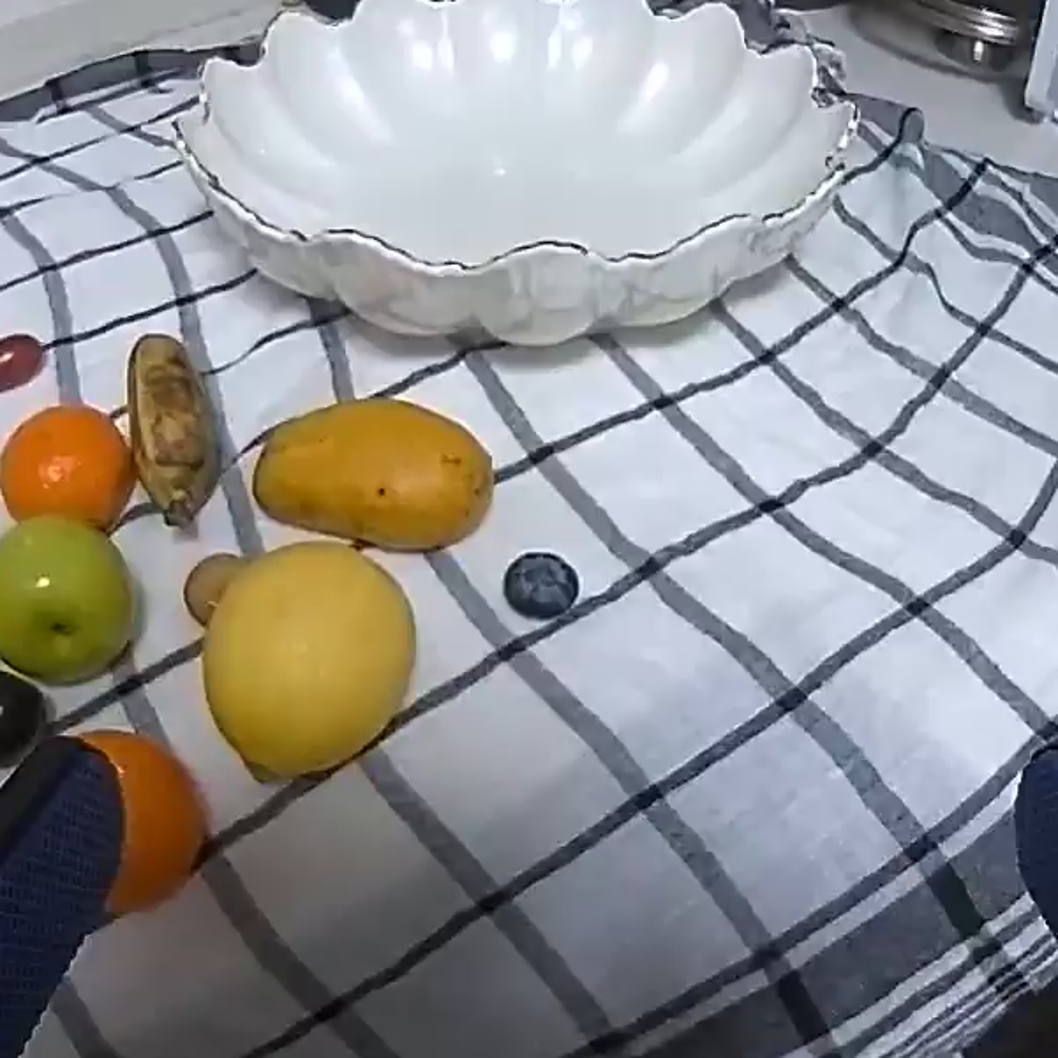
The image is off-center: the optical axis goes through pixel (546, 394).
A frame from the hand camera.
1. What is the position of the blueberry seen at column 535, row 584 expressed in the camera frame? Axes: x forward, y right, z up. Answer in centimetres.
(31.8, -0.9, -4.7)
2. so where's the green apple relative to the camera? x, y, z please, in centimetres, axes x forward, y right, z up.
(27.3, -14.0, -4.8)
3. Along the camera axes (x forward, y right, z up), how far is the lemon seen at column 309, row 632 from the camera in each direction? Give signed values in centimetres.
(25.8, -6.2, -5.1)
